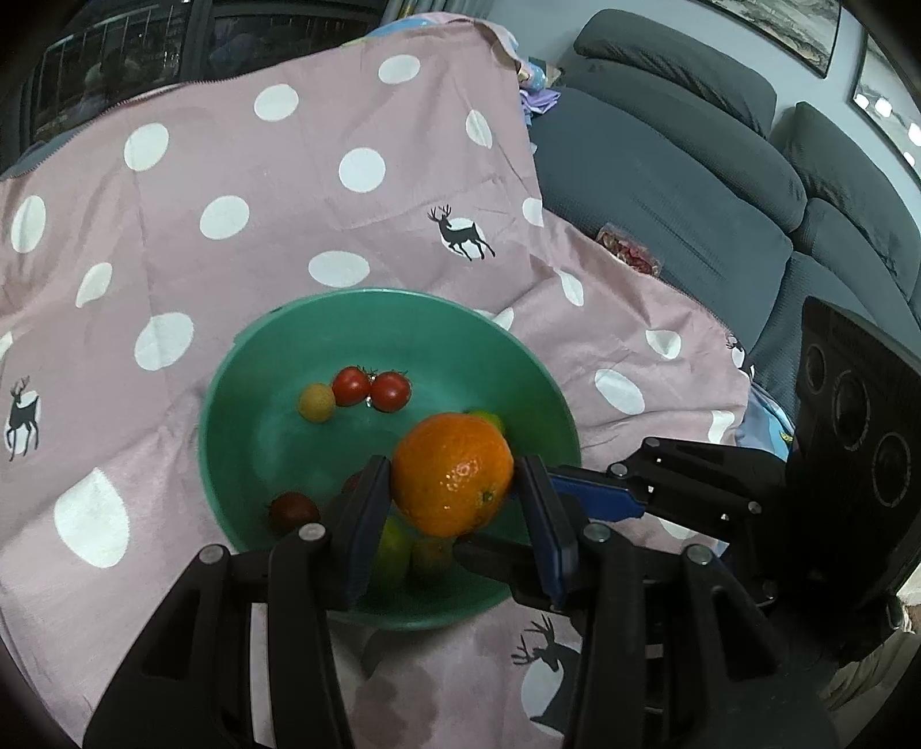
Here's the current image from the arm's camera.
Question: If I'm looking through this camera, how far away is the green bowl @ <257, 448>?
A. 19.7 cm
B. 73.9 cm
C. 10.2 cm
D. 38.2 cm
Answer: A.

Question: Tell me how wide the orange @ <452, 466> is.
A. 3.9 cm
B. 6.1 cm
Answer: A.

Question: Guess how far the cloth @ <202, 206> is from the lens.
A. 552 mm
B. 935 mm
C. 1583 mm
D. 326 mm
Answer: D.

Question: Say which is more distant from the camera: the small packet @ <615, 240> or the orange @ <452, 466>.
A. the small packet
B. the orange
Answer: A.

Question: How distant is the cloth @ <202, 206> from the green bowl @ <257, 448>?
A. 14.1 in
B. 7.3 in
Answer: A.

